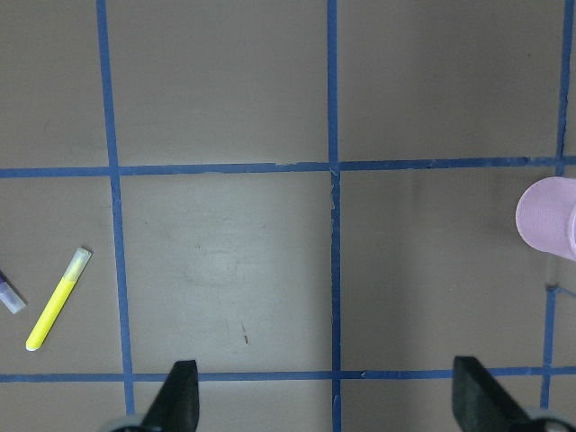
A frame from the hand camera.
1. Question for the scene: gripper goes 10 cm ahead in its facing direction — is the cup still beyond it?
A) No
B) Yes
B
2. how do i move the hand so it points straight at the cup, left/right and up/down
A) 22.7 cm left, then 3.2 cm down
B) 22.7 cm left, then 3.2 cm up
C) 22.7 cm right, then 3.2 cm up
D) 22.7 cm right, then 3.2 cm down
C
